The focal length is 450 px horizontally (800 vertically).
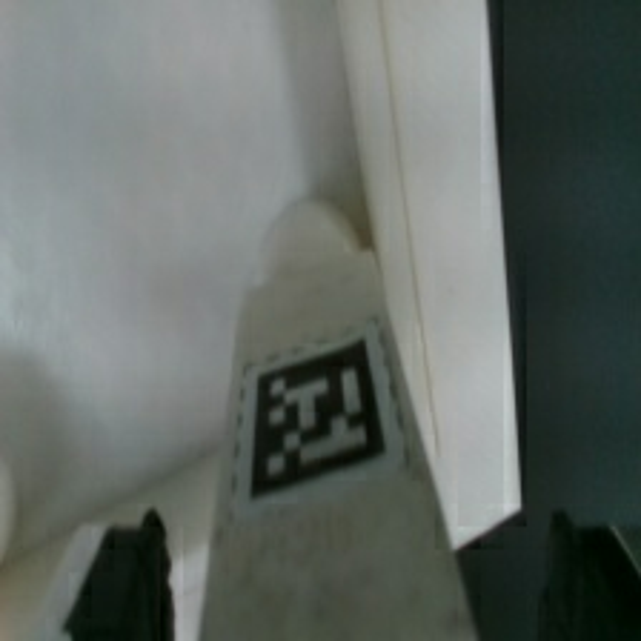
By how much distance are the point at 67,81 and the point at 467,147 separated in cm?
10.0

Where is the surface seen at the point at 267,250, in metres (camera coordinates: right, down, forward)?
(-0.016, -0.010, 0.124)

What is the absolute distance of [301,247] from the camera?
115 mm

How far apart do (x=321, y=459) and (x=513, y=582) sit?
132 mm

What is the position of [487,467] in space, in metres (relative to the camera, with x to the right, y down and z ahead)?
(0.045, 0.023, 0.124)

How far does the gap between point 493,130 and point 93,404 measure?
0.121m

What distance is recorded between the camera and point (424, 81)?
0.097m

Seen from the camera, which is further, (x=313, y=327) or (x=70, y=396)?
(x=70, y=396)

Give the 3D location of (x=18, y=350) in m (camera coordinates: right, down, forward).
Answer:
(-0.090, 0.006, 0.132)

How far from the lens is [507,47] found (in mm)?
125

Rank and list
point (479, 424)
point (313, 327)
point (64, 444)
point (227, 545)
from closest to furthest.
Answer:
1. point (227, 545)
2. point (313, 327)
3. point (479, 424)
4. point (64, 444)

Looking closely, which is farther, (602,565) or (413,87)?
(413,87)

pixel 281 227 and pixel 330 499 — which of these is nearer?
pixel 330 499

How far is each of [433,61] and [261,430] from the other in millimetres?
57

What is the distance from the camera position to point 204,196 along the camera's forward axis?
0.126 metres

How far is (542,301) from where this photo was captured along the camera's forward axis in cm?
14.5

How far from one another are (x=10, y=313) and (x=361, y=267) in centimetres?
10.2

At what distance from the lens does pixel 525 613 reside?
177 mm

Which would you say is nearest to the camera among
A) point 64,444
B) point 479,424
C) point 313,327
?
point 313,327

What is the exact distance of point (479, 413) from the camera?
0.119 metres

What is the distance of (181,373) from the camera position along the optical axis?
0.453 ft

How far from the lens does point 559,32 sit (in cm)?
12.5

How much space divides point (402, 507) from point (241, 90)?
82 mm
